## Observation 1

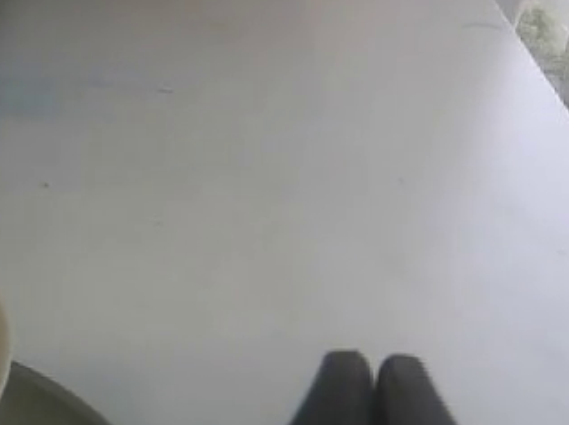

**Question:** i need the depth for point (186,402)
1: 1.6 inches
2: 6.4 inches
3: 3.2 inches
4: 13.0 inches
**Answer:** 4: 13.0 inches

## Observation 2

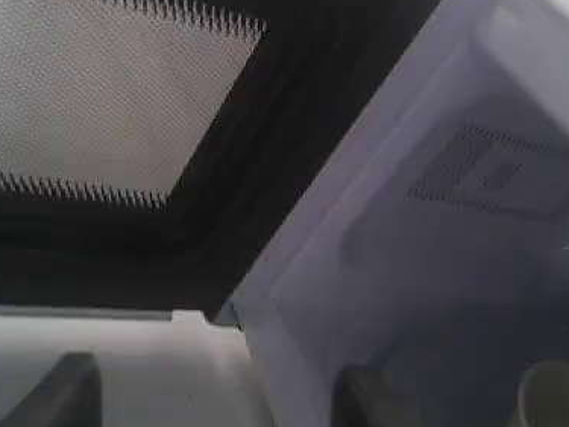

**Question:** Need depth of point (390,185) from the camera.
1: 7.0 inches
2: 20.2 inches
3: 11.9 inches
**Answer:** 3: 11.9 inches

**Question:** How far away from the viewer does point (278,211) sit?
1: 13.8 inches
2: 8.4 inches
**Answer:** 1: 13.8 inches

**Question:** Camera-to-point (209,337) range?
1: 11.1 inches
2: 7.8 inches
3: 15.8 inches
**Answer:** 3: 15.8 inches

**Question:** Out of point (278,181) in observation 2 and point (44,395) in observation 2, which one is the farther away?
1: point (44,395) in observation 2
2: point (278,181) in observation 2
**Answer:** 2: point (278,181) in observation 2

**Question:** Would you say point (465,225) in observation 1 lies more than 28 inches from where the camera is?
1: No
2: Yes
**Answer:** 1: No

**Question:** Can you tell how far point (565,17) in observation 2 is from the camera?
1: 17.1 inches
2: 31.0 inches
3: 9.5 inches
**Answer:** 3: 9.5 inches

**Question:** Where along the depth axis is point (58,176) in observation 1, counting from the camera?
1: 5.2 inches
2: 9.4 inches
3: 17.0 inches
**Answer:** 3: 17.0 inches

